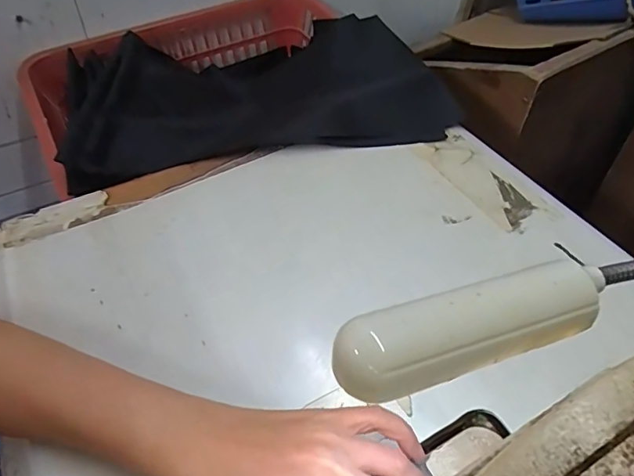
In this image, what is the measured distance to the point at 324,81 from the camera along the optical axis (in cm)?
66.9

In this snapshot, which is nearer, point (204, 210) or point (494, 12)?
point (204, 210)

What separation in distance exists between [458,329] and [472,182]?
1.171 feet

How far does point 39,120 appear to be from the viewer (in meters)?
0.738

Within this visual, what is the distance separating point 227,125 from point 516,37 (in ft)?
2.240

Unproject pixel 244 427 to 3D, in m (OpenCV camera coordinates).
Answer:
(-0.040, 0.106, 0.265)

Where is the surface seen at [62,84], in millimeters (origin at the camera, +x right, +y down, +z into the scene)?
(-396, -238, 720)

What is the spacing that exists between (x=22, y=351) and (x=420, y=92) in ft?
1.652

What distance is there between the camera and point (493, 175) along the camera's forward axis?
18.44 inches

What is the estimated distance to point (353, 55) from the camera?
2.172 ft

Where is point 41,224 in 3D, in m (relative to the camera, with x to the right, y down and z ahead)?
(-0.254, -0.013, 0.430)

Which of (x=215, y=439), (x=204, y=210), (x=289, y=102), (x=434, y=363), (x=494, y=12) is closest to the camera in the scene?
(x=434, y=363)

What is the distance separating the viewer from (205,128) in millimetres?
589

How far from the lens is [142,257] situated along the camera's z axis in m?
0.407

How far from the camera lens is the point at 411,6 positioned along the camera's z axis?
1.096m

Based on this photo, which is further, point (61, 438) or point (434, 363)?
point (61, 438)

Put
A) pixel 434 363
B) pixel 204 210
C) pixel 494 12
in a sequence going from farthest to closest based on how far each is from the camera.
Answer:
pixel 494 12
pixel 204 210
pixel 434 363

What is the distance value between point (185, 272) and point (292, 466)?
0.201 metres

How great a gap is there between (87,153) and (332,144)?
10.12 inches

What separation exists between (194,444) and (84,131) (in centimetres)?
37.1

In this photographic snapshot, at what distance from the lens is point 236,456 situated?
250mm

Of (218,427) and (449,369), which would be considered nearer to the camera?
(449,369)

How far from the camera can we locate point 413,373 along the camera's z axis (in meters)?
0.126
